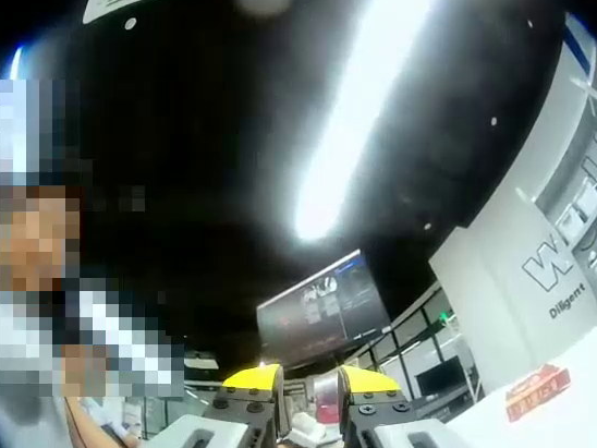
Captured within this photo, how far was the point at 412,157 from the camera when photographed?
2.02 m

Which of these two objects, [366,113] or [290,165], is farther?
[290,165]

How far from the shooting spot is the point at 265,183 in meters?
2.10

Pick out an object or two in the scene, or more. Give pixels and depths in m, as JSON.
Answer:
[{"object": "ceiling light", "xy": [358, 108], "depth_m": 1.502}]

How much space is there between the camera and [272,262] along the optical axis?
2715 millimetres

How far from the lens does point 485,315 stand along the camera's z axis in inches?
72.64

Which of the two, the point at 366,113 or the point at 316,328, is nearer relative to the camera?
the point at 316,328

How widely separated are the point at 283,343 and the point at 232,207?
1601 mm

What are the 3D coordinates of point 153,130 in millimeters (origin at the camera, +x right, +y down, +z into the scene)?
(-1245, -857, 1586)

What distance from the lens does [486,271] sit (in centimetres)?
201.4

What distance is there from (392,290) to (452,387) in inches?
74.10

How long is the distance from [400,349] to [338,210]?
3.56 m

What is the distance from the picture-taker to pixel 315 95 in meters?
1.62

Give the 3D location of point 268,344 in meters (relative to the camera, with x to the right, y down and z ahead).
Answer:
(-0.142, 0.542, 0.935)

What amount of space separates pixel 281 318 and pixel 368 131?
5.499 feet

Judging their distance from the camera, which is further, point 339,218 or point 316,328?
point 339,218

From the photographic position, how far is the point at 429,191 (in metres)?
2.27

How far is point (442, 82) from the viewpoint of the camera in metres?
1.49
